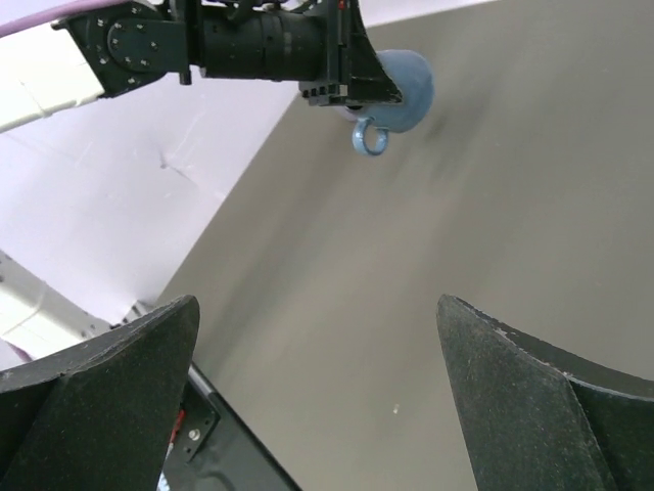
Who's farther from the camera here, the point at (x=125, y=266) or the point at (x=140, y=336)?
The point at (x=125, y=266)
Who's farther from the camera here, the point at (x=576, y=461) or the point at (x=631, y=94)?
The point at (x=631, y=94)
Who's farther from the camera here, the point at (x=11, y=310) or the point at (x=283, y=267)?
The point at (x=283, y=267)
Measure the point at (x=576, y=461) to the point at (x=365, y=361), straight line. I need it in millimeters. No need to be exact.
368 millimetres
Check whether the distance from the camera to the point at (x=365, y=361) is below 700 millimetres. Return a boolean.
True
